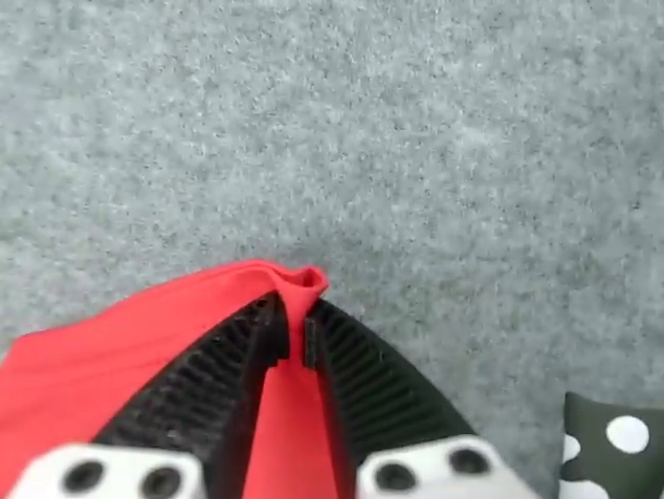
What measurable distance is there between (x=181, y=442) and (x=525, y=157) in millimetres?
134

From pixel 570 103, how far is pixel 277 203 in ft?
0.34

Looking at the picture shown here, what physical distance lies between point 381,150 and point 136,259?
8.7 cm

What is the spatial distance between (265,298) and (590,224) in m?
0.11

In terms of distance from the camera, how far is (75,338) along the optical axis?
140 millimetres

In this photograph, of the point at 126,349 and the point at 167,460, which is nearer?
the point at 167,460

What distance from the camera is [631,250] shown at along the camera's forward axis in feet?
0.51

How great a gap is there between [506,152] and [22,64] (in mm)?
166

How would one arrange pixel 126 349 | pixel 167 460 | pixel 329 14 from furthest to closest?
pixel 329 14 > pixel 126 349 > pixel 167 460

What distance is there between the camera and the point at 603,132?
6.33 inches

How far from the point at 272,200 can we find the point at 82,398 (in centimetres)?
8.1

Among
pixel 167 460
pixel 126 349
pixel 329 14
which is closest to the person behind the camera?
pixel 167 460

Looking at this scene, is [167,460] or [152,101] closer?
[167,460]

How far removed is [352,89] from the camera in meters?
0.16

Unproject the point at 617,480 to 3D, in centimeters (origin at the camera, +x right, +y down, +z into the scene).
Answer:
(7.8, 6.3, 13.1)

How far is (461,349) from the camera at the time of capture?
0.15 m

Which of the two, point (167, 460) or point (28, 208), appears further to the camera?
point (28, 208)

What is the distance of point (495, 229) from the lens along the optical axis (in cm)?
15.5

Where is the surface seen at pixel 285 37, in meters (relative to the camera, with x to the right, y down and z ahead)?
(-0.016, -0.073, 0.163)

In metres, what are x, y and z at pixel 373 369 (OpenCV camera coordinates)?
(0.009, 0.026, 0.103)

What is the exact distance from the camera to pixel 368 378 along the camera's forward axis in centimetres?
10.0

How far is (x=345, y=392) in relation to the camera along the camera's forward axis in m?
0.10

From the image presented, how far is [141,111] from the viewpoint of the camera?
6.24 inches
